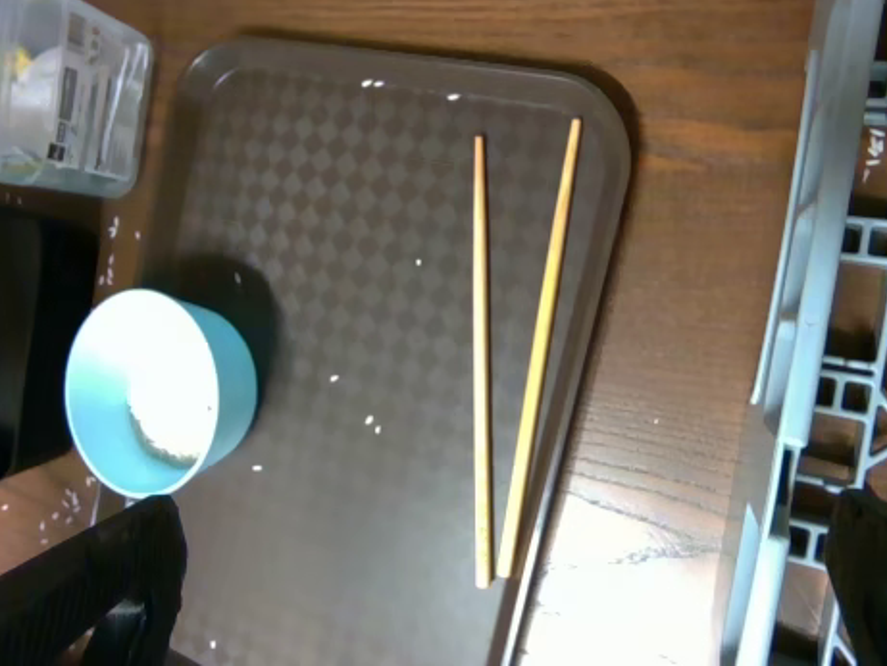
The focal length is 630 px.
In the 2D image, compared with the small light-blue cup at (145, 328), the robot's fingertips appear lower.
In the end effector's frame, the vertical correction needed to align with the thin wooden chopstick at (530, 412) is 4.3 inches down.
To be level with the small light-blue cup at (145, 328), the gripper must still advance 10.6 inches.
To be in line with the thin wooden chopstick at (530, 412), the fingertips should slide 0.4 inches to the right.
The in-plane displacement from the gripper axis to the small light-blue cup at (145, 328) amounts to 8.9 inches to the left and 3.7 inches down.
